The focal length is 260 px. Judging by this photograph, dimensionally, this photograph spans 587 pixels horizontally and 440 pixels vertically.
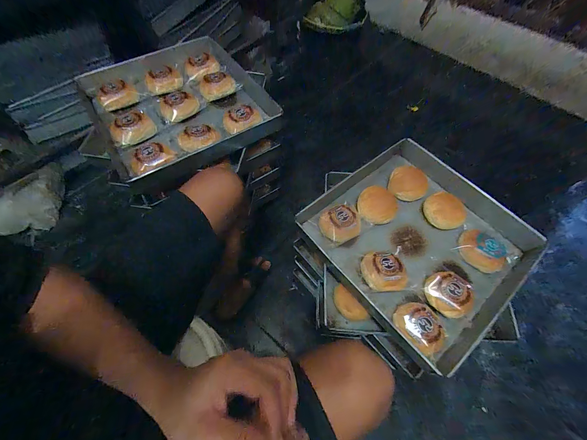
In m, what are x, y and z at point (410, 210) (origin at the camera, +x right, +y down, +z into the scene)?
(0.304, -0.024, 0.668)

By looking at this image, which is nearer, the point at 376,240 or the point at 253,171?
the point at 376,240

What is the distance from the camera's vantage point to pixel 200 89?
74.1 cm

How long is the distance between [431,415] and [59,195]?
157.0 centimetres

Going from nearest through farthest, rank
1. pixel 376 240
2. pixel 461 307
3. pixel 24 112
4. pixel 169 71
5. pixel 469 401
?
pixel 461 307
pixel 376 240
pixel 169 71
pixel 469 401
pixel 24 112

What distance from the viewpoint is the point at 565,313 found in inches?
36.80

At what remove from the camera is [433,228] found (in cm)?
63.9

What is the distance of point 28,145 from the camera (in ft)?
3.26

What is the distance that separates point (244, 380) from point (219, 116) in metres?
0.62

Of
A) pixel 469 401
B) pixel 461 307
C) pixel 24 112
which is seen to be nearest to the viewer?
pixel 461 307

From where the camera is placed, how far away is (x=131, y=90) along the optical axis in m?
0.70

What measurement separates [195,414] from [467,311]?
0.53 m

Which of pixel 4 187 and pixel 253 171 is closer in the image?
pixel 253 171

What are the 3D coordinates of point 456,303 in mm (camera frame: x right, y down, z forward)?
(333, 170, 527)

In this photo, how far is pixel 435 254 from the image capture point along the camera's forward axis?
0.60 m

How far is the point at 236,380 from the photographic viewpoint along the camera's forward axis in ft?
0.79

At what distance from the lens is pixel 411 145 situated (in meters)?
0.73

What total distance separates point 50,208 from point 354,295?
1233 millimetres

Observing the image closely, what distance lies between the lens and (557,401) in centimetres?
81.3

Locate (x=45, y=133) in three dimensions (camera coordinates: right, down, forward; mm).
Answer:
(-936, -326, 976)

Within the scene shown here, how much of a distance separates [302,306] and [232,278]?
27.1 cm

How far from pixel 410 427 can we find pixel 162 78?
1234 mm

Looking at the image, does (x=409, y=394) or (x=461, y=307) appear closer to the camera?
(x=461, y=307)
